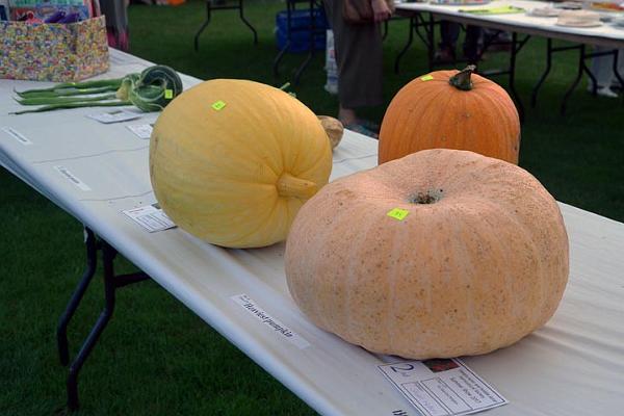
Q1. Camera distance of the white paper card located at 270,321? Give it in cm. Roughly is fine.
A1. 227 centimeters

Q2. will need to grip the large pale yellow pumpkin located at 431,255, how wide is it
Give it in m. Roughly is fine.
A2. 0.50 meters

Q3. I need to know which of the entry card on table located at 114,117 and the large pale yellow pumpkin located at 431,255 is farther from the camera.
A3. the entry card on table

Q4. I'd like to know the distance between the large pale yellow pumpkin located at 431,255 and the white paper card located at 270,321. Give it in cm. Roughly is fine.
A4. 36 centimeters

